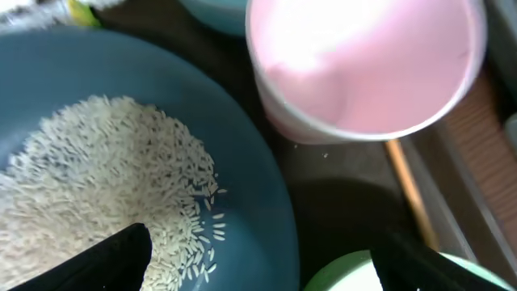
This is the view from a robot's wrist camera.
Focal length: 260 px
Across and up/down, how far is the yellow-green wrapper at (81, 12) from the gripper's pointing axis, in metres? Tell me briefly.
Move 0.109 metres to the left and 0.076 metres up.
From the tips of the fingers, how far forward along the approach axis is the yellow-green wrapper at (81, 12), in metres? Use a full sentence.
For the fingertips to be even with the yellow-green wrapper at (81, 12), the arm must advance 0.107 metres.
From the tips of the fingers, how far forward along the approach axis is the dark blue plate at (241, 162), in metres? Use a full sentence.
For the fingertips to be even with the dark blue plate at (241, 162), the arm must advance 0.040 metres.
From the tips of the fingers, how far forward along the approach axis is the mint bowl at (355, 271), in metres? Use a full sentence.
For the fingertips to be even with the mint bowl at (355, 271), the arm must advance 0.005 metres.
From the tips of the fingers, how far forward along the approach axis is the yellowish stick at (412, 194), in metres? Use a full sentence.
For the fingertips to be even with the yellowish stick at (412, 194), the arm must advance 0.061 metres.
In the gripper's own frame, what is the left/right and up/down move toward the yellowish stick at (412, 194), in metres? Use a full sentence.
It's 0.095 metres to the right and 0.025 metres down in the gripper's frame.
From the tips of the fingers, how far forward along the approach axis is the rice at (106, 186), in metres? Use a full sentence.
For the fingertips to be even with the rice at (106, 186), the arm must advance 0.050 metres.
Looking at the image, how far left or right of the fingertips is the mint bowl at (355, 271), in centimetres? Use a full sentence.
The lateral move that lines the hand up with the mint bowl at (355, 271) is 4.1 centimetres to the right.
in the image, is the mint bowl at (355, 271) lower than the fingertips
Yes.
